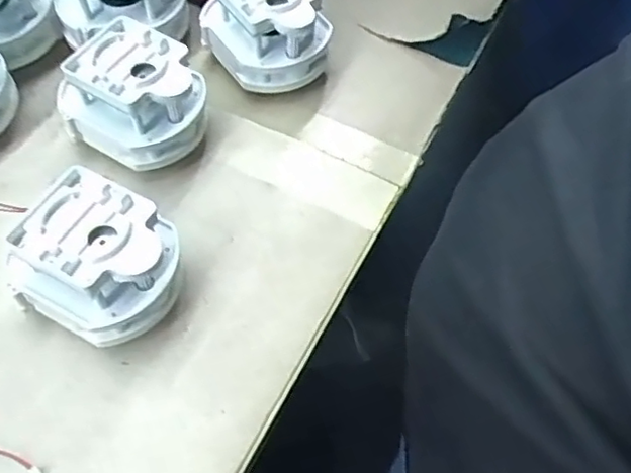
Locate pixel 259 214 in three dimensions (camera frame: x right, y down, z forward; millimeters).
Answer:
(-28, -11, 321)

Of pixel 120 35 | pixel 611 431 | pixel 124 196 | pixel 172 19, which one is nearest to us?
pixel 611 431

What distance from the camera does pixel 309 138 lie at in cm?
34.7

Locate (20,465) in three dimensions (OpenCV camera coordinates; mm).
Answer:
(-112, 87, 247)

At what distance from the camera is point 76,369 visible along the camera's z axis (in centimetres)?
27.2

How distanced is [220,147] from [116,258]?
4.38 inches

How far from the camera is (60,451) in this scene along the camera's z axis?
0.829 ft

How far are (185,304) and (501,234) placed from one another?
0.142 m

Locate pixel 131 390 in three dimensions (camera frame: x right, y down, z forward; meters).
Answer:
(-0.076, 0.064, 0.270)

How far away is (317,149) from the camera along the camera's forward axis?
34.2 cm

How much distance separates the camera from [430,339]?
0.326m

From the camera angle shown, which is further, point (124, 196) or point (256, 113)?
point (256, 113)

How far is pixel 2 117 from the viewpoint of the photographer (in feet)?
1.068

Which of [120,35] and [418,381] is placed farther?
[418,381]

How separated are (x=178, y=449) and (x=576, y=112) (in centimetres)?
22.3

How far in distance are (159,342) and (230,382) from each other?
36mm

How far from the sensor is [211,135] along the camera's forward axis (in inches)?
13.36

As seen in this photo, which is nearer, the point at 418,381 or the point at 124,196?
the point at 124,196

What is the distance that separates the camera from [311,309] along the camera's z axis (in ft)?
0.963

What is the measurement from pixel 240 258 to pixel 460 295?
4.05 inches

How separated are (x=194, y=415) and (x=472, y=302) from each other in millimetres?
128

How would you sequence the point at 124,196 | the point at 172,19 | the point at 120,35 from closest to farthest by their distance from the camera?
the point at 124,196 → the point at 120,35 → the point at 172,19

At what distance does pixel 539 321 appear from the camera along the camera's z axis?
10.05 inches
